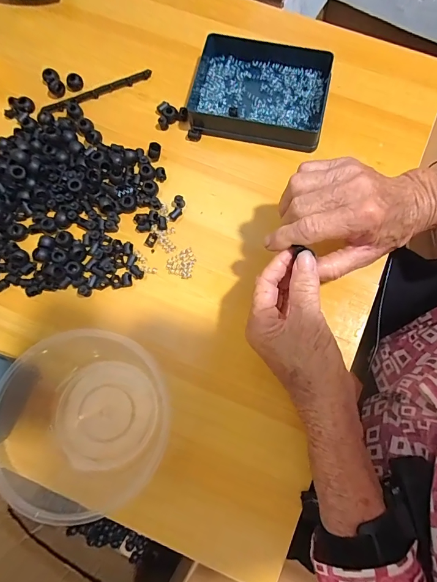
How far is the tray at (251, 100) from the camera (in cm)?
38.7
